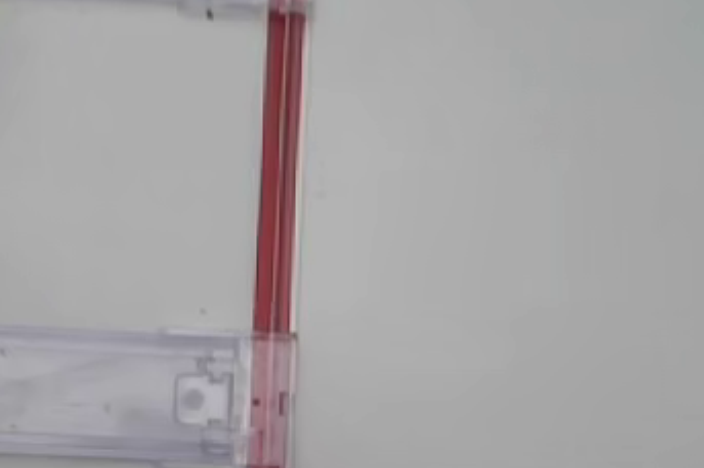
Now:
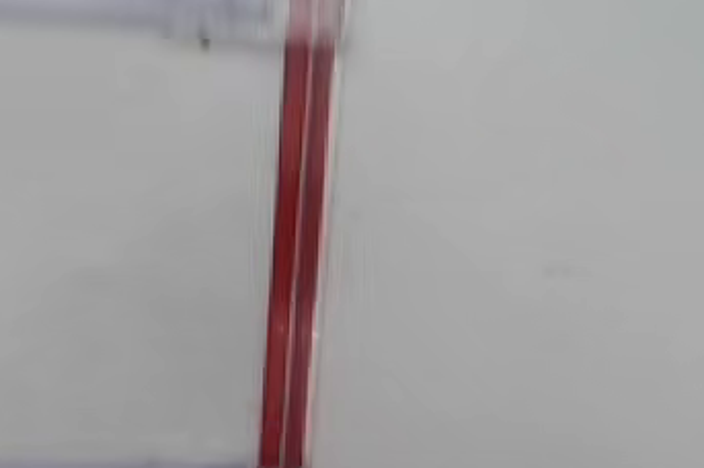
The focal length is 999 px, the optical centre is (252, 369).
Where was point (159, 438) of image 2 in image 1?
[166, 305]
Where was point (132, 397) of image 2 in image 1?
[145, 270]
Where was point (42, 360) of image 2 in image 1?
[74, 240]
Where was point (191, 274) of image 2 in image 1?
[193, 170]
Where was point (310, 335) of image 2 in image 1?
[287, 218]
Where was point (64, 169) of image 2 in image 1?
[98, 93]
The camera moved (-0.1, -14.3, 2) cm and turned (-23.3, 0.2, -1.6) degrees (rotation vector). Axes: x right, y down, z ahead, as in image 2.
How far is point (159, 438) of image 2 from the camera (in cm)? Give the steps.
Match in image 1: (166, 305)
Lens distortion: small
With the camera's turn undone = (166, 305) rotated by (23.3, -0.2, 1.6) degrees = (160, -142)
Shift in y = -142 - 438 = -580 px
Pixels from centre = -142 - 369 = -511 px
Depth = (focal length * move down - pixels from centre * move ahead) / shift = (999 * (-14.3) - (-511) * 2) / (-580) = (-14285.7 - (-1022)) / (-580) = -13263.7 / (-580) = 22.9 cm
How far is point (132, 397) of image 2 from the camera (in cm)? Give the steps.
Match in image 1: (145, 270)
Lens distortion: small
With the camera's turn undone = (145, 270) rotated by (23.3, -0.2, 1.6) degrees = (136, -188)
Shift in y = -188 - 397 = -585 px
Pixels from centre = -188 - 369 = -557 px
Depth = (focal length * move down - pixels from centre * move ahead) / shift = (999 * (-14.3) - (-557) * 2) / (-585) = (-14285.7 - (-1114)) / (-585) = -13171.7 / (-585) = 22.5 cm
